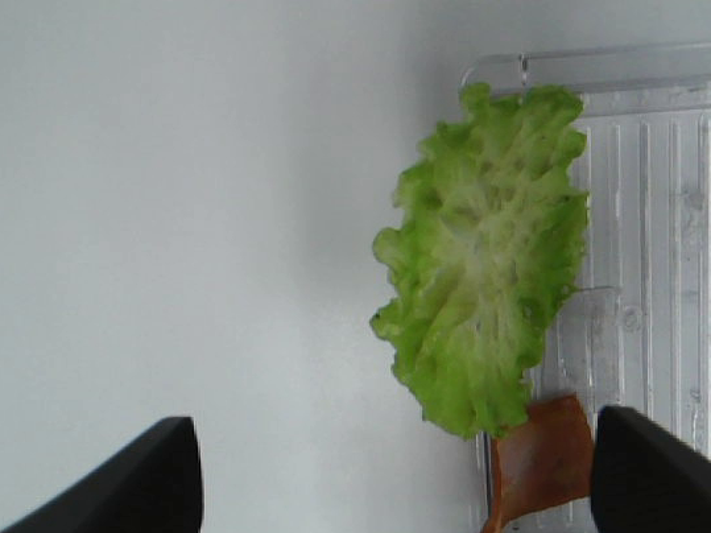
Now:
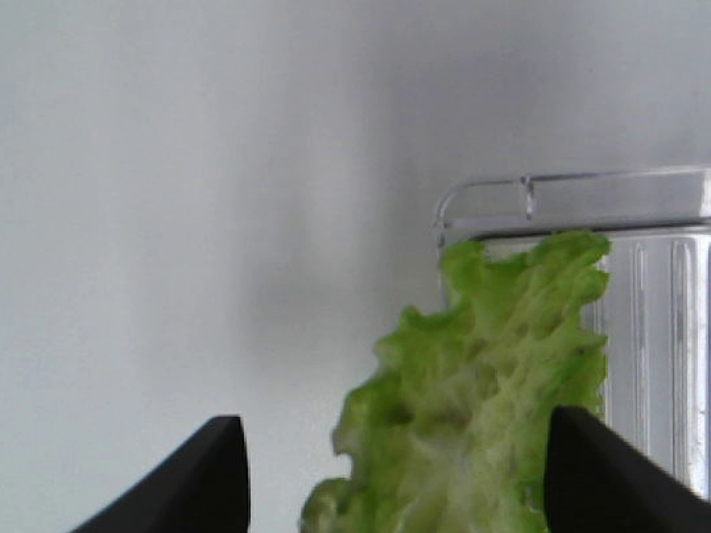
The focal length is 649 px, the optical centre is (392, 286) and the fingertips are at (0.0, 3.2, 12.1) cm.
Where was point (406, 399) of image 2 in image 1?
[438, 189]
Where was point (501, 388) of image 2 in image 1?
[504, 208]
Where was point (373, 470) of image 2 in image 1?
[416, 229]
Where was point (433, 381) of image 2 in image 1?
[455, 184]
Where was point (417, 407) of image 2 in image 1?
[444, 199]
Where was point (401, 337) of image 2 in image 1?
[434, 143]
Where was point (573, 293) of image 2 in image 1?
[558, 145]
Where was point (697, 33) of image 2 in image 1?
out of view
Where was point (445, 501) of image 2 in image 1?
[463, 270]
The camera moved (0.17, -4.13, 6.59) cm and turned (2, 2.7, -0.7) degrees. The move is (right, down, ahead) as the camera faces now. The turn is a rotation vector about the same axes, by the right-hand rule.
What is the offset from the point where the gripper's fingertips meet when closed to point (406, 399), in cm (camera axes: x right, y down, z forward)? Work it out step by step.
Same point in image 1: (438, 189)
Lens distortion: small
Without the rotation = (438, 189) rotated by (-2, -2.7, 0.7) degrees = (408, 213)
Disparity in y = 213 - 399 = -186 px
Pixels from centre = 213 - 286 = -73 px
Depth = (focal length * move down - pixels from centre * move ahead) / disparity = (649 * (-4.13) - (-73) * 6.59) / (-186) = (-2680.37 - (-481.07)) / (-186) = -2199.3 / (-186) = 11.8 cm
Right of the camera = (x - centre x) * depth / focal length = (406 - 392) * 11.8 / 649 = 0.3 cm
Down from the camera = (y - centre y) * depth / focal length = (399 - 286) * 11.8 / 649 = 2.1 cm
From the fingertips = (right, down, depth) - fingertips = (0.3, 2.1, 11.8) - (0.0, 3.2, 12.1) = (0.3, -1.1, -0.3) cm
Would the fingertips close on that exact spot? maybe
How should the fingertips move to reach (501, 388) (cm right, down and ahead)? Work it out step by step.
Same point in image 1: (504, 208)
Lens distortion: small
Without the rotation = (504, 208) rotated by (-2, -2.7, 0.7) degrees = (473, 233)
Disparity in y = 233 - 388 = -155 px
Pixels from centre = 233 - 286 = -53 px
Depth = (focal length * move down - pixels from centre * move ahead) / disparity = (649 * (-4.13) - (-53) * 6.59) / (-155) = (-2680.37 - (-349.27)) / (-155) = -2331.1 / (-155) = 15.0 cm
Right of the camera = (x - centre x) * depth / focal length = (501 - 392) * 15.0 / 649 = 2.5 cm
Down from the camera = (y - centre y) * depth / focal length = (388 - 286) * 15.0 / 649 = 2.4 cm
From the fingertips = (right, down, depth) - fingertips = (2.5, 2.4, 15.0) - (0.0, 3.2, 12.1) = (2.5, -0.8, 2.9) cm
Would the fingertips close on that exact spot? no
